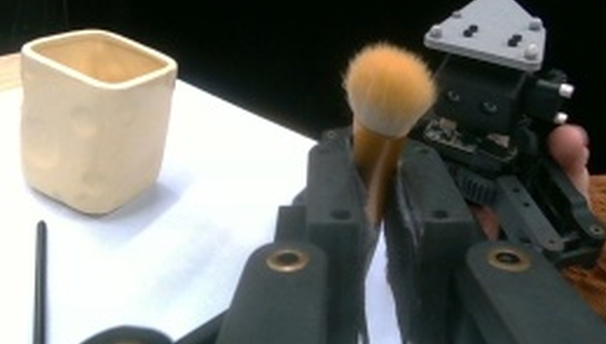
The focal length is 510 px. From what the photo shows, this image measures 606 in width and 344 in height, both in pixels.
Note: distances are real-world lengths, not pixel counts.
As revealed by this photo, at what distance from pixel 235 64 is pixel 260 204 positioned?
81.5 cm

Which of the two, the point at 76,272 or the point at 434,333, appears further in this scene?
the point at 76,272

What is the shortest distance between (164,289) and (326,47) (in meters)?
0.845

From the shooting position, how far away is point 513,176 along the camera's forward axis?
24.2 centimetres

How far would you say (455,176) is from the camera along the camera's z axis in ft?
0.832

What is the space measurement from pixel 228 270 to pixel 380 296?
4.67 inches

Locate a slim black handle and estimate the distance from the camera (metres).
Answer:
(40, 293), 0.312 metres

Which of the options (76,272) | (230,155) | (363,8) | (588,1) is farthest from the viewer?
(363,8)

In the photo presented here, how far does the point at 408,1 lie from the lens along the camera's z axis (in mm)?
1003

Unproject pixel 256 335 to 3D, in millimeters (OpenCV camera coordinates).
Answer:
(-5, 18, 58)

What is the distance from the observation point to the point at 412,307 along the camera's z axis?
0.081 m

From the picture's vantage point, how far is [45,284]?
322 millimetres

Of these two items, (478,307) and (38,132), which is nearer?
(478,307)

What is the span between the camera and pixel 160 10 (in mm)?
1234

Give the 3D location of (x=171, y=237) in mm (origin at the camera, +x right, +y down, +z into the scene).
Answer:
(-98, 49, 390)

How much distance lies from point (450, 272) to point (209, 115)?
51.4cm

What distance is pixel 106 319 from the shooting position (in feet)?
1.026

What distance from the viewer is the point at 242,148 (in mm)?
530
